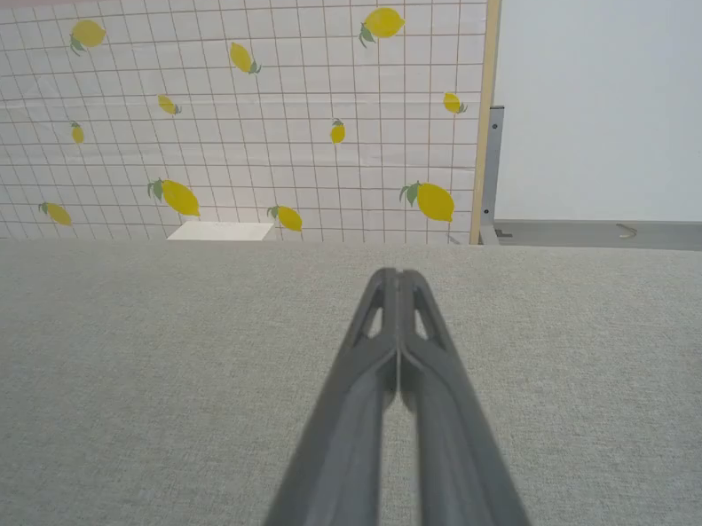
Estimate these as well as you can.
[request] Identify the one closer to the camera: the spot at pixel (30, 310) or the spot at pixel (589, 511). Tell me briefly.
[reply] Looks like the spot at pixel (589, 511).
[request] Taking depth into account, what's the distance between the spot at pixel (516, 71) and the spot at pixel (30, 310)? Report lengths in centimetres. Answer in a sentence.
[reply] I'd say 95.5 cm.
[request] What's the distance to the spot at pixel (13, 288) from the camera position? Report lengths in centimetres. Tell me briefly.
[reply] Somewhere near 42.8 cm.
[request] I want to know how far the spot at pixel (516, 71) is from the camera. Report lengths in centimetres. Answer in a sentence.
[reply] I'd estimate 92.3 cm.
[request] The spot at pixel (548, 341) is how far from the camera? Report lengths in centimetres. Tell me briefly.
[reply] Roughly 30.2 cm from the viewpoint.
[request] Work out how far the spot at pixel (538, 344) is from the camera's viewpoint. Report lengths in centimetres. Tell me briefly.
[reply] Maybe 29.9 cm.
[request] Camera distance of the spot at pixel (505, 437)? Report lengths in centimetres. Answer in a sentence.
[reply] The camera is 23.8 cm from the spot at pixel (505, 437).
